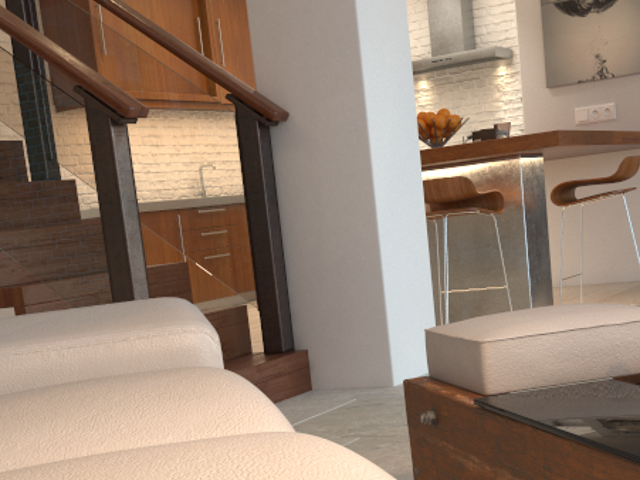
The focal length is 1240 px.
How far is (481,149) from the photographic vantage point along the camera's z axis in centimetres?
620

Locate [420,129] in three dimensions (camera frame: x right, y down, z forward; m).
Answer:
(0.53, -0.56, 6.80)

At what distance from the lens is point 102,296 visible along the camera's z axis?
404cm

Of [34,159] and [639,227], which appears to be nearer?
[34,159]

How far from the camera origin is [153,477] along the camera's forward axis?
106 cm

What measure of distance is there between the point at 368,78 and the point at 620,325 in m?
2.52

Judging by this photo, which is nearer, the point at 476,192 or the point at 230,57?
the point at 476,192

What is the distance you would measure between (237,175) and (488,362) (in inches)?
107

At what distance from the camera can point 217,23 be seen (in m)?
11.1

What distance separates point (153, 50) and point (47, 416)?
29.1 ft

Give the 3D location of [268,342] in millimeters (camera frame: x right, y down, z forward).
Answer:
(-195, 392, 4753)

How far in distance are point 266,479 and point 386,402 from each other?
10.7 feet

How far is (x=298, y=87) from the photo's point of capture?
186 inches

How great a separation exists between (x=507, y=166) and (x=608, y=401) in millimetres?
4713

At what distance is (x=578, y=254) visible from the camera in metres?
8.57

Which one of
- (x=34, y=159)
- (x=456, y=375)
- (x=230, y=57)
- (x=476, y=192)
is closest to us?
(x=456, y=375)

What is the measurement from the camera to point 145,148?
5.00 m

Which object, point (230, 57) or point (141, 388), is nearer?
point (141, 388)

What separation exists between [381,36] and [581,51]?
4.01 meters

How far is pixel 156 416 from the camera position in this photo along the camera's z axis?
1.57m

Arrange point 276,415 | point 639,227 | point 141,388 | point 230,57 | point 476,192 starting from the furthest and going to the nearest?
point 230,57 > point 639,227 > point 476,192 > point 141,388 > point 276,415

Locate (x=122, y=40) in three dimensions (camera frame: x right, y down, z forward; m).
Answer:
(-0.77, -0.76, 5.01)

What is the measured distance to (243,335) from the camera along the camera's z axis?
15.9 feet
